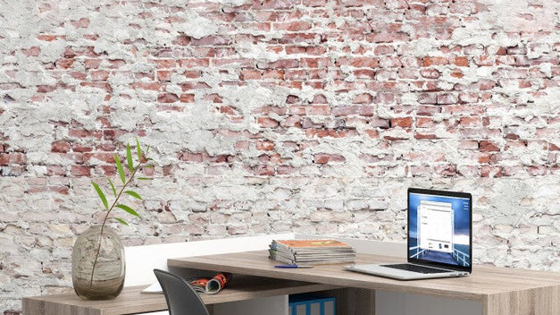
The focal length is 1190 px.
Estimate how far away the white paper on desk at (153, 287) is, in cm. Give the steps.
Edge pixels: (141, 292), (159, 284)
Real size ≈ 7.0 cm
Apparent size = √((159 − 141)² + (292 − 284)²) = 20 px
Distance = focal length × real size ÷ apparent size = 1190 × 7.0 ÷ 20 = 416.5 cm
